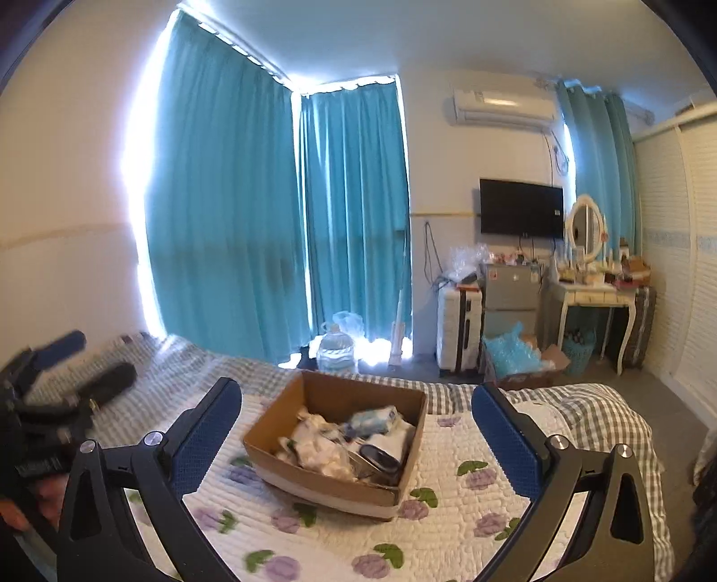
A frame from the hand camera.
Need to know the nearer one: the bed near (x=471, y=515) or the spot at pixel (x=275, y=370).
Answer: bed near (x=471, y=515)
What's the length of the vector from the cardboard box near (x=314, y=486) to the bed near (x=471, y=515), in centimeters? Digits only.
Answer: 21.6
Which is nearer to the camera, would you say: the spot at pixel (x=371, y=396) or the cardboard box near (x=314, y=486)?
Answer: cardboard box near (x=314, y=486)
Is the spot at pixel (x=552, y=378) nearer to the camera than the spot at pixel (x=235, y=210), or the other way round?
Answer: spot at pixel (x=552, y=378)
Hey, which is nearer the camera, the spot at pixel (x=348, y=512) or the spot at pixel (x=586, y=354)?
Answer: spot at pixel (x=348, y=512)
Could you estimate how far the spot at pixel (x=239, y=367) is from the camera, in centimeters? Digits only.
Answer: 65.3
